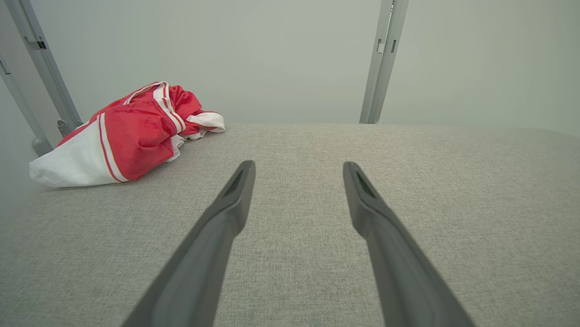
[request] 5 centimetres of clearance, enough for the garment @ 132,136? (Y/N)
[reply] N
